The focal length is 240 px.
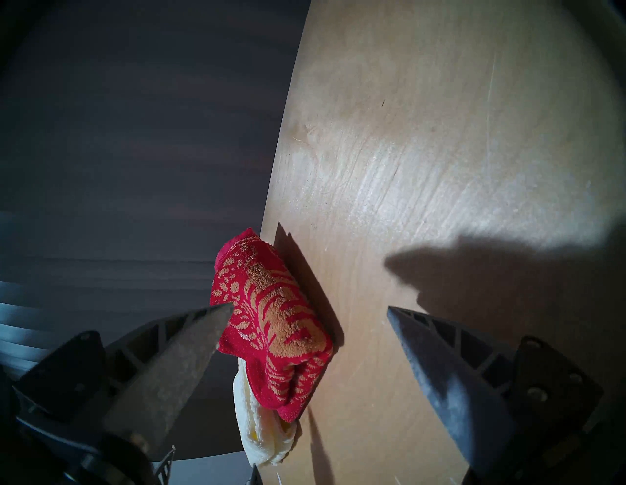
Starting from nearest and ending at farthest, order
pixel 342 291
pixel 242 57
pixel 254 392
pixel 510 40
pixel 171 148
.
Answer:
1. pixel 510 40
2. pixel 342 291
3. pixel 254 392
4. pixel 242 57
5. pixel 171 148

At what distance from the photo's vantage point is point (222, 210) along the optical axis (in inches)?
38.33

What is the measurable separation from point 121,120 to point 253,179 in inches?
19.45

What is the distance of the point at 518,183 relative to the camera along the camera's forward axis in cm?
8.1

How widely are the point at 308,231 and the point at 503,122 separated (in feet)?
0.64

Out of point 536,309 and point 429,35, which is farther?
point 429,35

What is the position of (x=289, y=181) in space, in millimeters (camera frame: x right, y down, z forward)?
(-26, -78, 309)

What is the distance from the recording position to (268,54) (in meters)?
0.69

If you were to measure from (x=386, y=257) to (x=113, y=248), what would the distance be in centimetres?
114.4

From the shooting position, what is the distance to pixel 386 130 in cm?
14.9

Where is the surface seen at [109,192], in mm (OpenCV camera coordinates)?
(-728, -177, 770)

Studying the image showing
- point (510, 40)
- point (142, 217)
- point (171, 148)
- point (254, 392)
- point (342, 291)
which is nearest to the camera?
point (510, 40)

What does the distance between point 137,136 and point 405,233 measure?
909 millimetres

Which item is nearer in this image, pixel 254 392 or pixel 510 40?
pixel 510 40

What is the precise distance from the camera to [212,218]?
98.0 cm

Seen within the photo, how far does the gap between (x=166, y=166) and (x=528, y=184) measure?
37.90 inches

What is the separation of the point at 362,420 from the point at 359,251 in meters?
0.13

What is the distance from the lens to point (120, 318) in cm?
110.8

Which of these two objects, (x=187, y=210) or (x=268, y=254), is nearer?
(x=268, y=254)

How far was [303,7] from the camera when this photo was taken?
0.62 metres

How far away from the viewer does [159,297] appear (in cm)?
111.3

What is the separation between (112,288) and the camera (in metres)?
1.00

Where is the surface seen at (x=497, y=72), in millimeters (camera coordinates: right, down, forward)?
(82, -73, 82)
